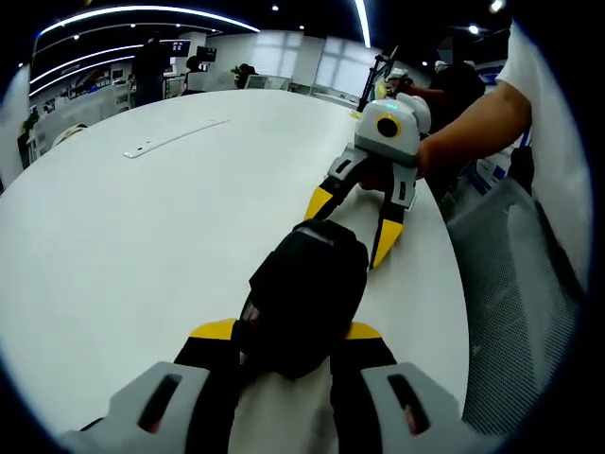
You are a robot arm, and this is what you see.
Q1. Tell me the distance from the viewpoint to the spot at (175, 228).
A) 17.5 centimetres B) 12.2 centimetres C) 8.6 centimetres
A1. A

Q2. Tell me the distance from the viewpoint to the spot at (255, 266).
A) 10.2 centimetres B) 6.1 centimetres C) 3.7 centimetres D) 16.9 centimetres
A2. D

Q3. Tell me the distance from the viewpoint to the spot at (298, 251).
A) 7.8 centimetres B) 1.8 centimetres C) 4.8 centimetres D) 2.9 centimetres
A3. A

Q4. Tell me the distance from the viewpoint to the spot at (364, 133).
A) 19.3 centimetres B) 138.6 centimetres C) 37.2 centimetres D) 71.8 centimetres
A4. A

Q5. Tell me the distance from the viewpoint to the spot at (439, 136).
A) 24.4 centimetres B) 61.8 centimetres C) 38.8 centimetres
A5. A

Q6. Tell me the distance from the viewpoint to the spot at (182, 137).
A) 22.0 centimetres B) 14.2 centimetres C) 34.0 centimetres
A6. C

